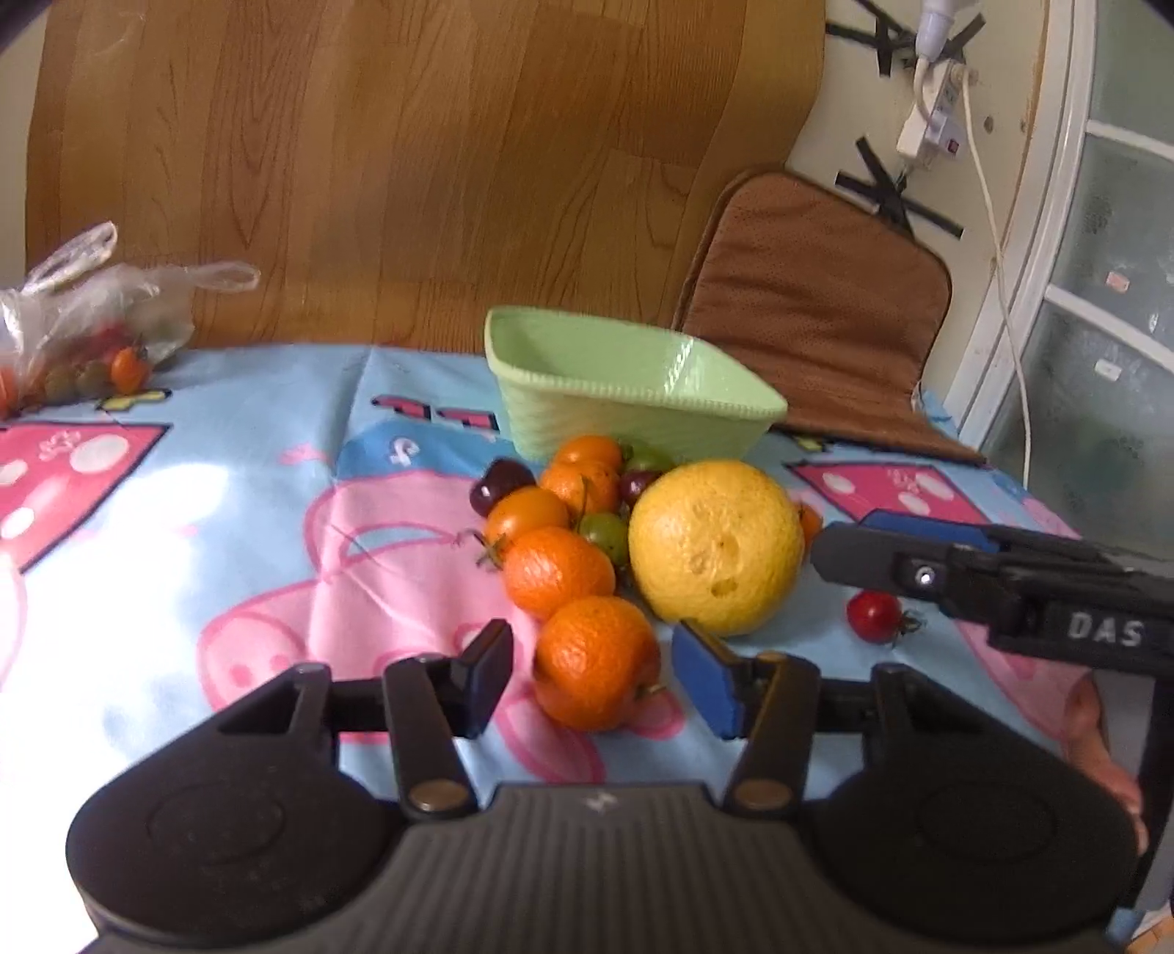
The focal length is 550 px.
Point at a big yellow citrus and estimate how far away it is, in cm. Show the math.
Pixel: (716, 547)
Edge pixels: (630, 519), (801, 571)
Size in pixels = sqrt((801 - 630)^2 + (571 - 519)^2) = 179 px
True size ≈ 6.5 cm
Distance = focal length * true size / size in pixels = 550 * 6.5 / 179 = 20.0 cm
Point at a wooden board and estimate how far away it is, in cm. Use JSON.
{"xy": [412, 169], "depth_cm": 36.4}
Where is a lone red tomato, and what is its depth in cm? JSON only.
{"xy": [874, 617], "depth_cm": 21.3}
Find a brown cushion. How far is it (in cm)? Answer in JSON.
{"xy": [815, 309], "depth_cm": 52.4}
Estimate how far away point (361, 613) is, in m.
0.17
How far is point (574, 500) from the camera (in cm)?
22.4
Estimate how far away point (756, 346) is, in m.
0.53
